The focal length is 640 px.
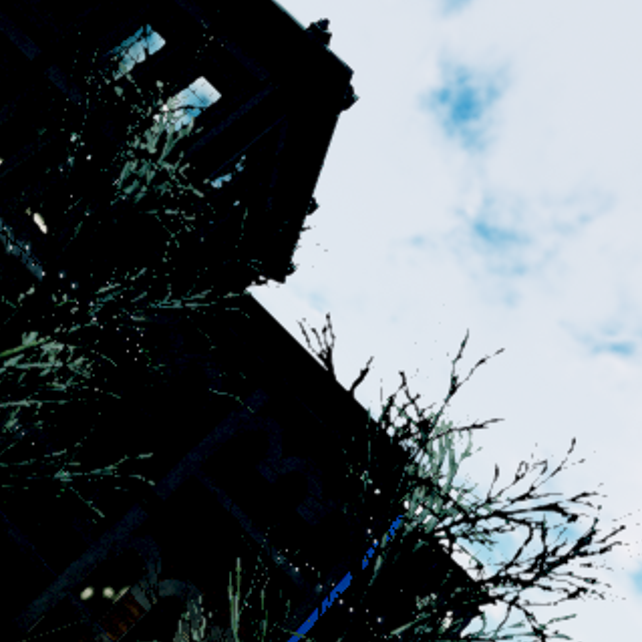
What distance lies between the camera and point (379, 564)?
25.9ft

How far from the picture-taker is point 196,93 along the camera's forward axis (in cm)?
1248

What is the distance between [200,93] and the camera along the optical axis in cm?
1250

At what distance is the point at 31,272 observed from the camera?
10.5 m

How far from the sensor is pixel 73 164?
623 centimetres

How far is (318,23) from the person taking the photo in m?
12.3

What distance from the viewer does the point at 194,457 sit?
35.1ft

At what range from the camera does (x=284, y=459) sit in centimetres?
1108

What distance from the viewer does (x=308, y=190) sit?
54.7 ft
